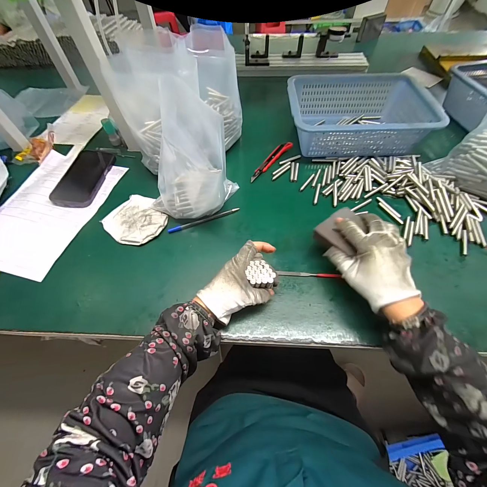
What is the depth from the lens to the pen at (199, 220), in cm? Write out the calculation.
Edge pixels: (167, 231), (239, 209)
Actual size across the view ≈ 14.6 cm
Size in the image = √((239 - 167)² + (231 - 209)²) = 75 px
Focal length ≈ 230 px
Distance from the camera = focal length · actual size / size in the image = 230 · 14.6 / 75 = 44.8 cm
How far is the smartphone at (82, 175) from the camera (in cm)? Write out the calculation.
Edge pixels: (103, 151), (63, 207)
Actual size across the view ≈ 15.3 cm
Size in the image = √((103 - 63)² + (207 - 151)²) = 69 px
Distance from the camera = focal length · actual size / size in the image = 230 · 15.3 / 69 = 51.0 cm
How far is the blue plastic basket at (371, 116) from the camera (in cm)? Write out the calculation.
Edge pixels: (292, 118), (447, 114)
Actual size across the view ≈ 36.6 cm
Size in the image = √((447 - 292)² + (118 - 114)²) = 155 px
Distance from the camera = focal length · actual size / size in the image = 230 · 36.6 / 155 = 54.3 cm
